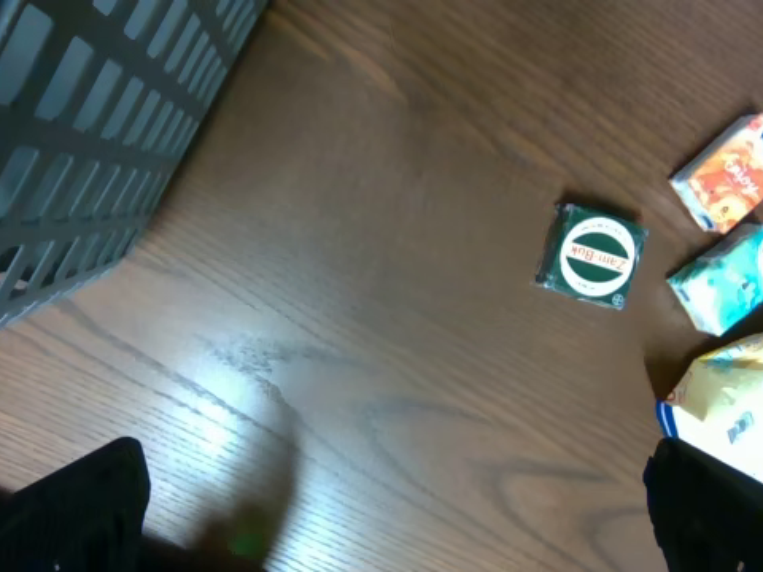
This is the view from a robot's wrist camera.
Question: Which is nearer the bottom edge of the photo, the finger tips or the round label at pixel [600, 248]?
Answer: The finger tips are closer to the bottom edge than the round label at pixel [600, 248].

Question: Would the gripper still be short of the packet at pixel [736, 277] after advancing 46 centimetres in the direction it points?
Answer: no

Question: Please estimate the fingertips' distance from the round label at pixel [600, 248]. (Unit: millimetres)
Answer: The Euclidean distance from the gripper fingertips to the round label at pixel [600, 248] is 311 millimetres.

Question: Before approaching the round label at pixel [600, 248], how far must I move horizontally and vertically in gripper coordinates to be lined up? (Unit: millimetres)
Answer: In the gripper's own frame, pointing the fingers straight at the round label at pixel [600, 248] calls for a shift of 146 millimetres right and 63 millimetres down.

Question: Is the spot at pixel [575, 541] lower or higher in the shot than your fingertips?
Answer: In the shot, the spot at pixel [575, 541] appears lower than the fingertips.

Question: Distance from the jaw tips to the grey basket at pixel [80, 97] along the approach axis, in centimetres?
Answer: The forward offset of the grey basket at pixel [80, 97] from the gripper's fingertips along the gripper's pointing direction is 11.3 centimetres.

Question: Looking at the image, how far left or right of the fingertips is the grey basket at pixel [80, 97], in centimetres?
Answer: With respect to the gripper tips, the lateral displacement of the grey basket at pixel [80, 97] is 10.5 centimetres left.

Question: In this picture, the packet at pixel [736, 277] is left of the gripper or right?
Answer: Relative to my fingers, the packet at pixel [736, 277] is on my right.

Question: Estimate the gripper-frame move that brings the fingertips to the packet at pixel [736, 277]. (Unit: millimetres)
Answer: The hand-frame displacement from the fingertips to the packet at pixel [736, 277] is 246 millimetres right, 83 millimetres down and 263 millimetres forward.

